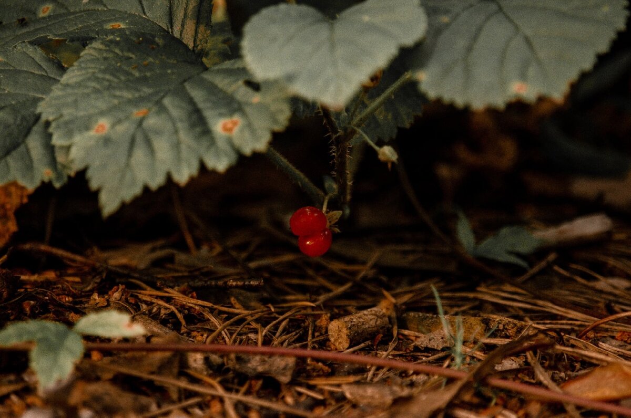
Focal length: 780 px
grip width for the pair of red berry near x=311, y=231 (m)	0.010
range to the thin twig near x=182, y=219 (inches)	11.8
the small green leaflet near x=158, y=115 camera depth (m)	0.195
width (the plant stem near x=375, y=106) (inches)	0.1
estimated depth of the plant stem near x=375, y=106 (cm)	21.1
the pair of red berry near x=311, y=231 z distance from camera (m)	0.223
